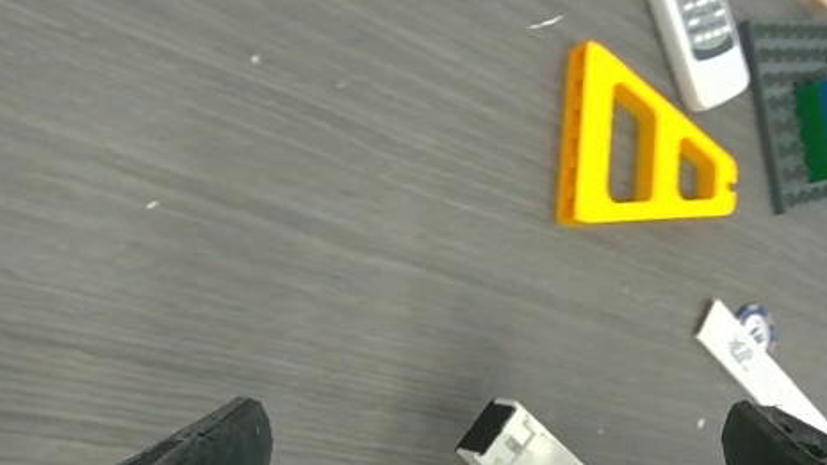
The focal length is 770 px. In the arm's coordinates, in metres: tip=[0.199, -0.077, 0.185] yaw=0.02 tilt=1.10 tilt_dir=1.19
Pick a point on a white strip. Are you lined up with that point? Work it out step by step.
White strip: at (722, 337)
Going straight down, the gripper lands at: (230, 409)
Offset right in the picture ≈ 0.288 m
Offset up in the picture ≈ 0.040 m
Picture right, in the arm's axes = (cos(yaw), sin(yaw)) = (cos(0.02), sin(0.02)) = (1.000, 0.020)
Picture up, in the arm's axes = (-sin(yaw), cos(yaw)) = (-0.020, 1.000)
Move = offset right × picture right + offset up × picture up = 0.288 × (1.000, 0.020) + 0.040 × (-0.020, 1.000) = (0.287, 0.046) m
New position = tip + move = (0.199, -0.077) + (0.287, 0.046) = (0.486, -0.031) m
Distance to move = √(0.287² + 0.046²) = 0.291 m
Lined up (within 0.02 m)? 0.291 ≥ 0.02, so no
